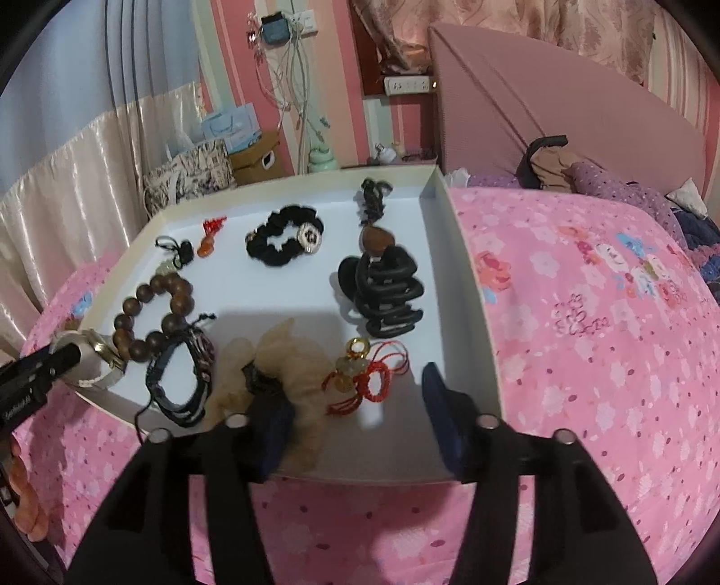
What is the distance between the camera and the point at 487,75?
0.58 m

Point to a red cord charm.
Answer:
[362, 378]

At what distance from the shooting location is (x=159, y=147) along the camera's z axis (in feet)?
1.85

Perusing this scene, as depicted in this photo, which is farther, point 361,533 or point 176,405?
point 176,405

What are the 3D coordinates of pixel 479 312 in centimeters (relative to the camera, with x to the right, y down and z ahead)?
(5.8, 0.9, 12.8)

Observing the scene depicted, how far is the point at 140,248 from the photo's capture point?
243mm

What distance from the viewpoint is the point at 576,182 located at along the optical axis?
0.58m

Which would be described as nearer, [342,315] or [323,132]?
[342,315]

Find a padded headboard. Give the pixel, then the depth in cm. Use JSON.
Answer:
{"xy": [540, 90], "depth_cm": 57.8}

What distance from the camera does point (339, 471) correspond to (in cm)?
11.3

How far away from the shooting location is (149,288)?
0.671ft

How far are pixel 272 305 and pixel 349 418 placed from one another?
0.10 m

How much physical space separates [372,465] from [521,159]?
98.9cm

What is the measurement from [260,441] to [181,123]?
1.12 m

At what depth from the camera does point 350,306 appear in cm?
17.8

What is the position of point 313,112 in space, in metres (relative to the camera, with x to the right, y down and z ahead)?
(-0.160, -0.620, 0.783)

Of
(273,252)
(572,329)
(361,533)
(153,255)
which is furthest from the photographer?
(153,255)

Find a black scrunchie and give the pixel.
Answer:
(284, 239)

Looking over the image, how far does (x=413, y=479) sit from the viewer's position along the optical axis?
0.11 metres

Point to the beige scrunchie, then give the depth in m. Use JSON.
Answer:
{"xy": [288, 360], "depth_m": 0.116}

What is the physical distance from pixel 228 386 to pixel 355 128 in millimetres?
955
